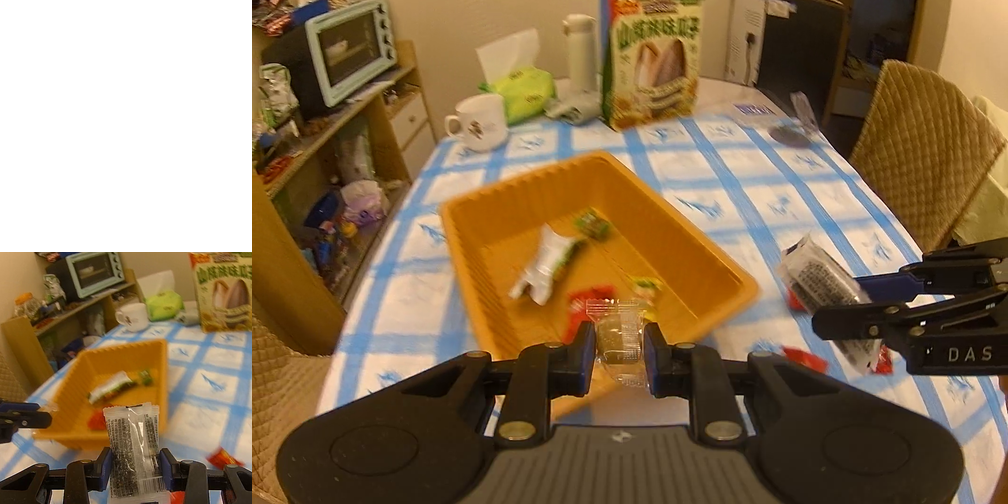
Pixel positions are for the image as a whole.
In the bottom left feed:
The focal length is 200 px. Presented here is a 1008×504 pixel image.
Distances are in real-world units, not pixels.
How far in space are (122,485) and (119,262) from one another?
59.72 inches

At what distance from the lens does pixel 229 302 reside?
0.492 metres

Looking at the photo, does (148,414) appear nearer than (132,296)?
Yes

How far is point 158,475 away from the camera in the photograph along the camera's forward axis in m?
0.124

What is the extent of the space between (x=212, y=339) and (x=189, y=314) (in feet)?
0.456

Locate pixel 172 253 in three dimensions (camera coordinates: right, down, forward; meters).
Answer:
(0.283, -0.822, 1.126)

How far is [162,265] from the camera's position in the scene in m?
1.230

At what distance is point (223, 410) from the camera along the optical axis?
322 millimetres

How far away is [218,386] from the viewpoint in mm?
375

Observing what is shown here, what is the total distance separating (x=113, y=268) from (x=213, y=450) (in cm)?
140.5

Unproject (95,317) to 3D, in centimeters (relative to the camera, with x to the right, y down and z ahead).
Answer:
(-21.3, -41.9, 136.5)

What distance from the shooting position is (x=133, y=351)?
1.533 ft

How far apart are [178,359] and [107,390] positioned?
0.635 feet

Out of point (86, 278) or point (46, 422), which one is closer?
point (46, 422)

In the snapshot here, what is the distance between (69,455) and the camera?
1.081 ft

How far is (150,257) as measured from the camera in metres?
1.227

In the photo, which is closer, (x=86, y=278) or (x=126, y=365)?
(x=126, y=365)

